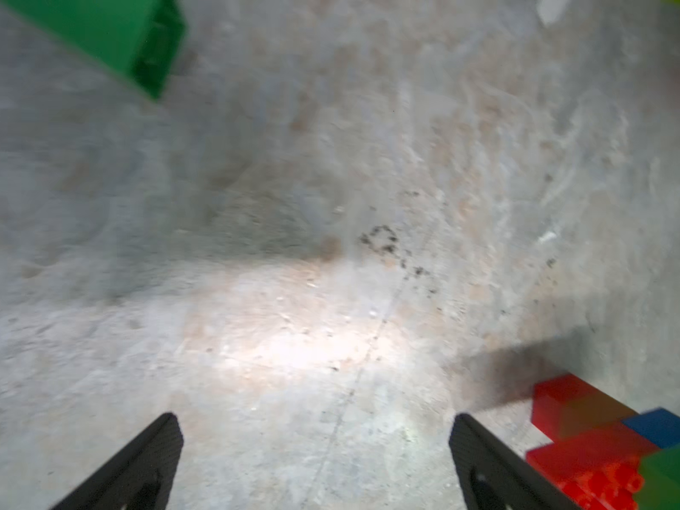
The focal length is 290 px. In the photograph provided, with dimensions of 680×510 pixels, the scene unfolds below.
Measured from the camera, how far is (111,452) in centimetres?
13.7

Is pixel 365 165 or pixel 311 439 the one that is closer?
pixel 365 165

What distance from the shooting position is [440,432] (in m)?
0.195

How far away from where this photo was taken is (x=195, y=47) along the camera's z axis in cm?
11.4

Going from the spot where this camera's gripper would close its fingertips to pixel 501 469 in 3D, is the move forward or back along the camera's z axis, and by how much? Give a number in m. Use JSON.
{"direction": "back", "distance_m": 0.021}

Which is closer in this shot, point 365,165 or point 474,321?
point 365,165

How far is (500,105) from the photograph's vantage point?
15.9 centimetres

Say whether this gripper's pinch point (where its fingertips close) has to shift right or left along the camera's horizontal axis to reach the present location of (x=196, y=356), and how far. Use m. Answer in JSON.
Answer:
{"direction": "left", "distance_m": 0.065}

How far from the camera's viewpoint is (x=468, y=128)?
0.512 ft

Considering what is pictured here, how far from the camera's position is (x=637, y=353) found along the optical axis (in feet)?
0.759

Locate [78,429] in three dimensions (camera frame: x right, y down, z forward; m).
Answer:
(-0.131, 0.081, 0.130)

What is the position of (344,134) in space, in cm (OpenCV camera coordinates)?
(0.1, -5.4, 13.8)

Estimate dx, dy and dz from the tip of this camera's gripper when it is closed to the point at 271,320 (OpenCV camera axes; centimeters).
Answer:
(-2.8, -2.0, 5.3)

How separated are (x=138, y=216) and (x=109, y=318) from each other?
47 millimetres

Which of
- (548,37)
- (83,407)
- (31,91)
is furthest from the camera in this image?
(548,37)

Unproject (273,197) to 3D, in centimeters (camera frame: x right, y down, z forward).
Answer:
(-3.3, -2.6, 13.5)

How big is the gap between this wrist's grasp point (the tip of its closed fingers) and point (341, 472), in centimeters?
11.6

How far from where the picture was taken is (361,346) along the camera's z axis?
0.165m

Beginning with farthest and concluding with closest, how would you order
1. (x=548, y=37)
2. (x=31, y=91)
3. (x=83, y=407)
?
(x=548, y=37), (x=83, y=407), (x=31, y=91)

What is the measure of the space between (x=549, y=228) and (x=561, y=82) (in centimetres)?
7.4

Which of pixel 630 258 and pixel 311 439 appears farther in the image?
pixel 630 258

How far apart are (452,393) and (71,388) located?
213mm

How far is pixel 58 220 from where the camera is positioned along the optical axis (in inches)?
4.38

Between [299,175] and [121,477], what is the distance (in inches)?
4.60

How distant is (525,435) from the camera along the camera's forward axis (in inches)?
8.59

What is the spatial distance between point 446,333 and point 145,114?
7.40 inches

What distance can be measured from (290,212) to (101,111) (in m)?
0.086
